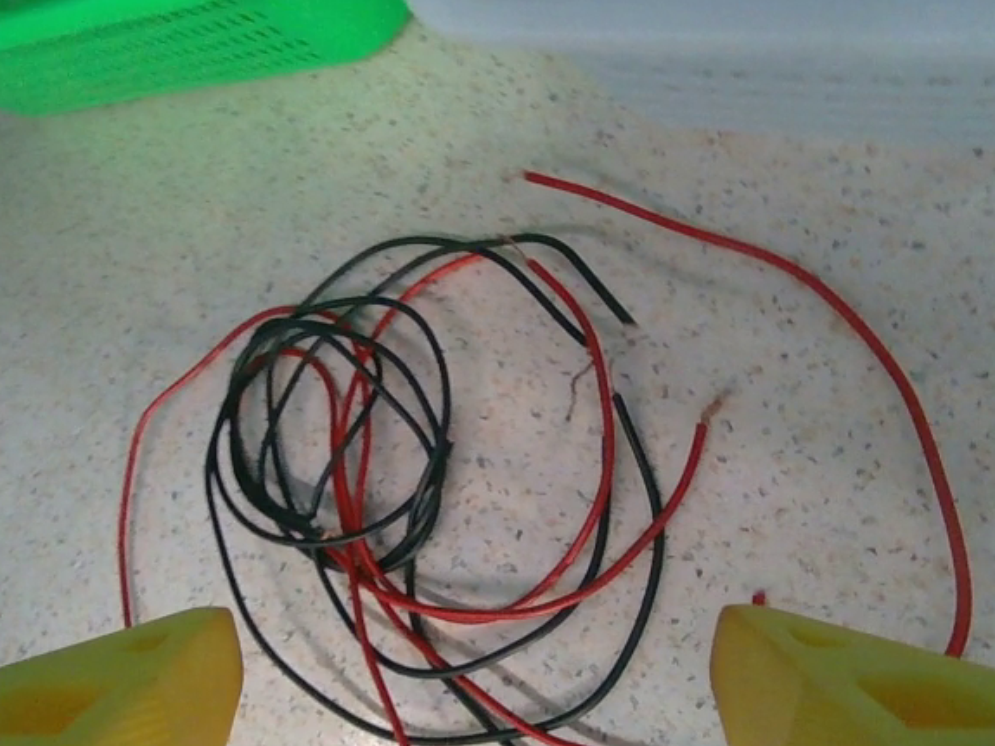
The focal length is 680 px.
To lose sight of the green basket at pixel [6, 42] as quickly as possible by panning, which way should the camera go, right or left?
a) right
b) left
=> a)
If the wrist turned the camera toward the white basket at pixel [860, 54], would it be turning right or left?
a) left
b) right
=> b)
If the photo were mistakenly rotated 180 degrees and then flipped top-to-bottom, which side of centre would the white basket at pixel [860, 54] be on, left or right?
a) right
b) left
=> b)
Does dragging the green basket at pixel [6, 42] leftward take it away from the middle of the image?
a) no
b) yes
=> b)
